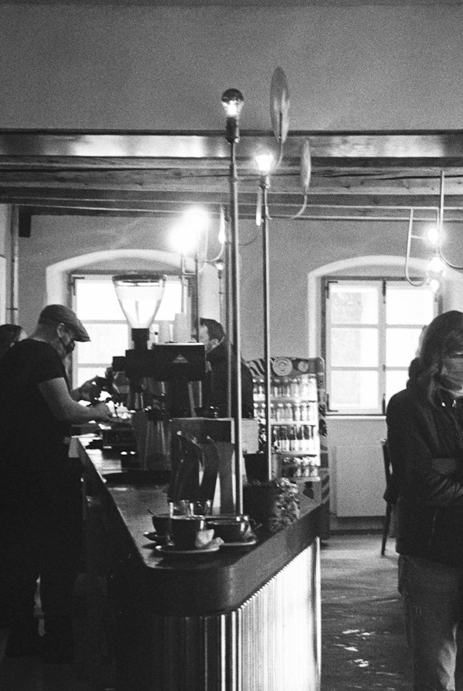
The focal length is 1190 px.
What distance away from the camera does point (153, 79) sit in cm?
441

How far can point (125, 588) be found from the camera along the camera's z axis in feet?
9.88

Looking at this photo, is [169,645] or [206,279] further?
[206,279]

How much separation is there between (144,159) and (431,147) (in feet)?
3.84

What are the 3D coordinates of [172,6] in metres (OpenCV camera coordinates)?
(-0.22, -1.25, 4.43)

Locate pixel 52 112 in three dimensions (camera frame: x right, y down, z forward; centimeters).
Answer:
(-66, -86, 442)

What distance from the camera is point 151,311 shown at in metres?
7.43

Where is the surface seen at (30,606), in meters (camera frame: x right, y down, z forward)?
(-1.02, 1.32, 6.08)

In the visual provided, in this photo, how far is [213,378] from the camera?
222 inches

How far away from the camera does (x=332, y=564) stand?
9.44m

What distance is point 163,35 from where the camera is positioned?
4.42 metres

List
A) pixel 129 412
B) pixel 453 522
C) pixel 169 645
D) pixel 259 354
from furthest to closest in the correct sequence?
pixel 259 354 → pixel 129 412 → pixel 453 522 → pixel 169 645

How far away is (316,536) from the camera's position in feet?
12.6

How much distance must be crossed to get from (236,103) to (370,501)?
26.9ft

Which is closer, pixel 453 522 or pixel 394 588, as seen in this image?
pixel 453 522

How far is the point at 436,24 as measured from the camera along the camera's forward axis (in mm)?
4396

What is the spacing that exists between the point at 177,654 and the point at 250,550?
0.36 meters

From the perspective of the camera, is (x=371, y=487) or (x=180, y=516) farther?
(x=371, y=487)

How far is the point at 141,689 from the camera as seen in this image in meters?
2.61

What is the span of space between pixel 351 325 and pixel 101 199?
3358 millimetres

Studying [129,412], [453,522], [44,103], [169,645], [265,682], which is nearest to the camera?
[169,645]

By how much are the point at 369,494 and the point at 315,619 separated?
7.91 m

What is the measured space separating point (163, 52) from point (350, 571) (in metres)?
5.55
